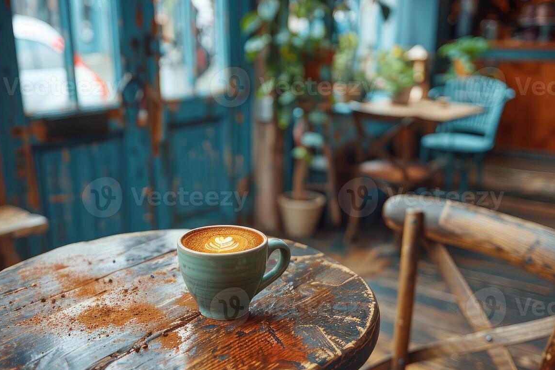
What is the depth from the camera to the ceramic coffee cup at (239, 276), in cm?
80.7
